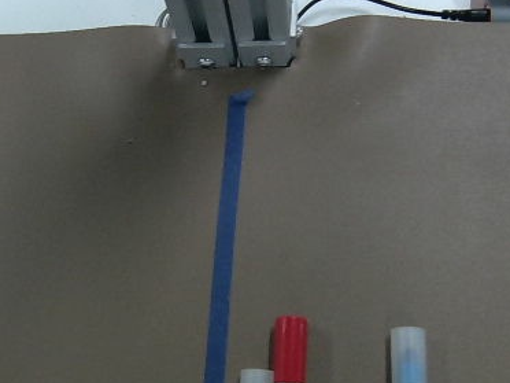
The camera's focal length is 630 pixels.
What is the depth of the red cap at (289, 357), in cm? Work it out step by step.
True size ≈ 3.0 cm
Edges: (289, 316), (289, 382)
Apparent size = 382 − 316 = 66 px
Distance = focal length × true size / apparent size = 630 × 3.0 / 66 = 28.6 cm
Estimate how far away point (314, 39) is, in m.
0.367
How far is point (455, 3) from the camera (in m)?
0.497
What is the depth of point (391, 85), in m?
0.355
